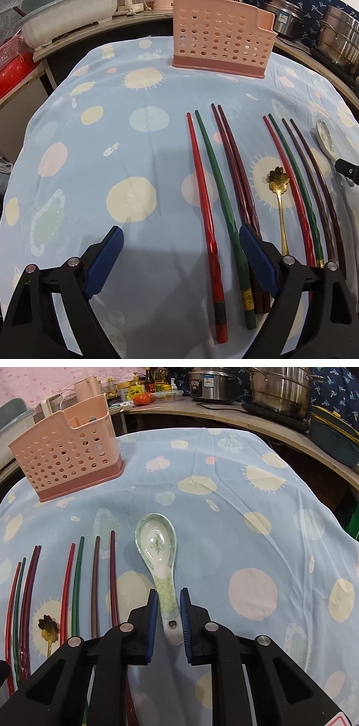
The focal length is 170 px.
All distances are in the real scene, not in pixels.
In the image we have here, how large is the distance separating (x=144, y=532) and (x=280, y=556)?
13.8cm

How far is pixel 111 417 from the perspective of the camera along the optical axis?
2.015ft

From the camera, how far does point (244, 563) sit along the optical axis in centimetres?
15.2

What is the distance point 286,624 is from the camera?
0.376 feet

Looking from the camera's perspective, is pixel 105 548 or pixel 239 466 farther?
pixel 239 466

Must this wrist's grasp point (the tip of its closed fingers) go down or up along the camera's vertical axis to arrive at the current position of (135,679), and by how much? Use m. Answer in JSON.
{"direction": "down", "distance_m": 0.060}

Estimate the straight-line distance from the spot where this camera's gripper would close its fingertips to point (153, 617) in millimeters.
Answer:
38

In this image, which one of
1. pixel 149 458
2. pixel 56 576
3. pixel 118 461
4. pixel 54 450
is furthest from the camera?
pixel 149 458

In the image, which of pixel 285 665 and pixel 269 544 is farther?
pixel 269 544

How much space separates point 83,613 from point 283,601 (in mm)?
183

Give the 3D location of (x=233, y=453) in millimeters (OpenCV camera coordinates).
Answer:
(103, -173, 274)

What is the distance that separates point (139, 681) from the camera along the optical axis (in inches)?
3.84

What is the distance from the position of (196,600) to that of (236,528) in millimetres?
86

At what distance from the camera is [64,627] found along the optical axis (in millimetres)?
121

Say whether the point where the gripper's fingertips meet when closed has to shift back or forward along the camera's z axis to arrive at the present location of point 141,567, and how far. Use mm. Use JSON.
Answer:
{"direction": "forward", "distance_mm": 30}

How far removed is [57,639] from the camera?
11.5cm

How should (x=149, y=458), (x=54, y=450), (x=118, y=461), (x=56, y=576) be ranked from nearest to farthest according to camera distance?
(x=56, y=576), (x=54, y=450), (x=118, y=461), (x=149, y=458)

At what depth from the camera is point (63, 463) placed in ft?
0.670

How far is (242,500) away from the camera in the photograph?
19.6 centimetres

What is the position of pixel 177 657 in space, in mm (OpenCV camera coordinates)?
(-1, 83, 109)

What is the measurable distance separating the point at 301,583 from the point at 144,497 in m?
0.203

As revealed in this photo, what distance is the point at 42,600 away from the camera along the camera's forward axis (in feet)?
0.450

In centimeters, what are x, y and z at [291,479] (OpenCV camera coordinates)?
(18.5, -11.1, 22.1)

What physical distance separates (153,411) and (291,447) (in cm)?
54.9

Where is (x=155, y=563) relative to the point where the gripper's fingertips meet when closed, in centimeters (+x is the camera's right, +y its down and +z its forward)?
(-1.5, -2.6, 2.3)

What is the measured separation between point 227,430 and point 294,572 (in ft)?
1.096

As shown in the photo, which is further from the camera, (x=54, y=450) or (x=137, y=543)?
(x=54, y=450)
